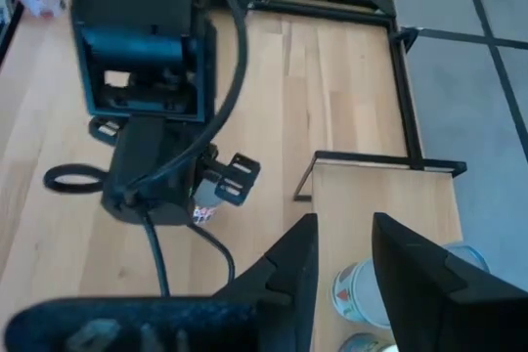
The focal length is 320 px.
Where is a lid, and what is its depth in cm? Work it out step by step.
Position in the image: (367, 294)
Opposite edges: (359, 268), (375, 324)
Apparent size = √((375 - 359)² + (324 - 268)²) = 58 px
Real size ≈ 5.0 cm
Depth = focal length · real size / apparent size = 320 · 5.0 / 58 = 27.6 cm
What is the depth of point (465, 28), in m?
2.126
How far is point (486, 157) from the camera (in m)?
1.731
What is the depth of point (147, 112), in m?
0.224
